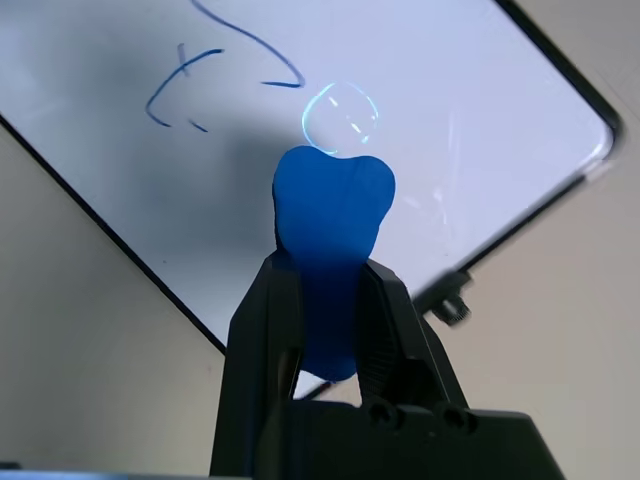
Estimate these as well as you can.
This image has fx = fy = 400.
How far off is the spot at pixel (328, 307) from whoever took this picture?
Somewhere near 123 mm.

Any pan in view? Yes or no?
No

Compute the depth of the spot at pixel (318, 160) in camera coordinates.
Maybe 118 mm.

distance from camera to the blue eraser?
Looks like 117 mm.

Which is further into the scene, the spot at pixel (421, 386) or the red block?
No red block in view, so I can't say.

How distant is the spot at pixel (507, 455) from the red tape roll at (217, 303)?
This image doesn't seem to have a red tape roll in it.

